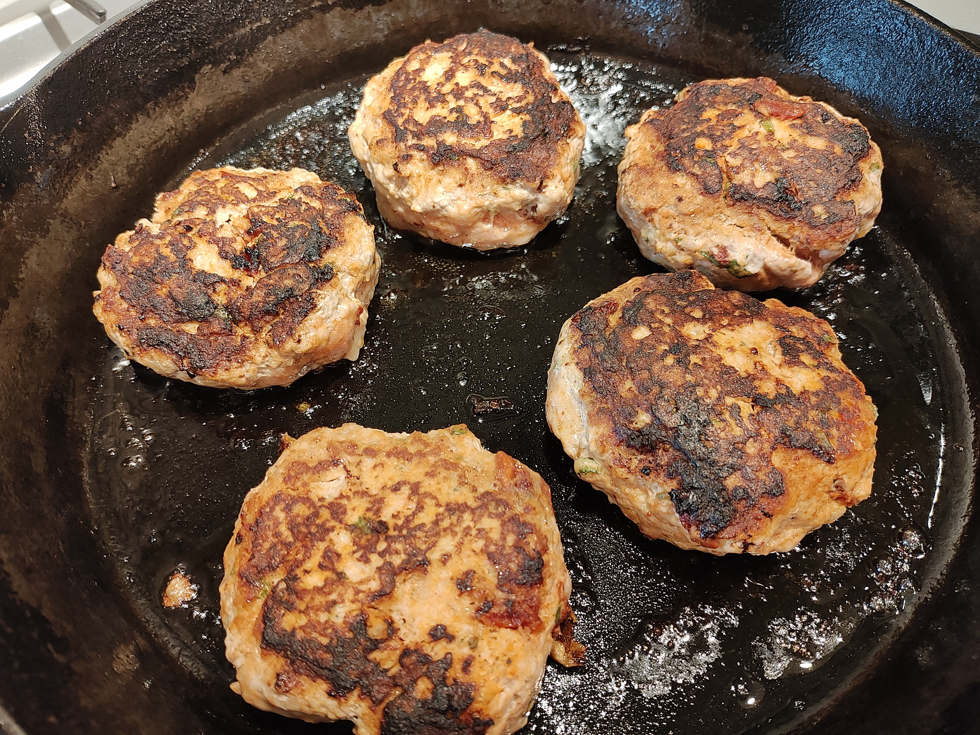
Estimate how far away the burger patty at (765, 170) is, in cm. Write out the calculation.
Edge pixels: (617, 183), (881, 183)
Physical span ≈ 9.1 cm
Span in the image = 881 − 617 = 264 px
Focal length ≈ 710 px
Distance from the camera = focal length × physical span ÷ span in the image = 710 × 9.1 ÷ 264 = 24.5 cm
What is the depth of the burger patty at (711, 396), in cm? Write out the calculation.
Edge pixels: (545, 412), (875, 412)
Physical span ≈ 9.0 cm
Span in the image = 875 − 545 = 330 px
Distance from the camera = focal length × physical span ÷ span in the image = 710 × 9.0 ÷ 330 = 19.4 cm
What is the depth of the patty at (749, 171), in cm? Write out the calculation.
Edge pixels: (617, 184), (881, 184)
Physical span ≈ 9.1 cm
Span in the image = 881 − 617 = 264 px
Distance from the camera = focal length × physical span ÷ span in the image = 710 × 9.1 ÷ 264 = 24.5 cm
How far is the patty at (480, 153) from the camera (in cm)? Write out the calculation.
Edge pixels: (348, 136), (585, 136)
Physical span ≈ 8.2 cm
Span in the image = 585 − 348 = 237 px
Distance from the camera = focal length × physical span ÷ span in the image = 710 × 8.2 ÷ 237 = 24.6 cm
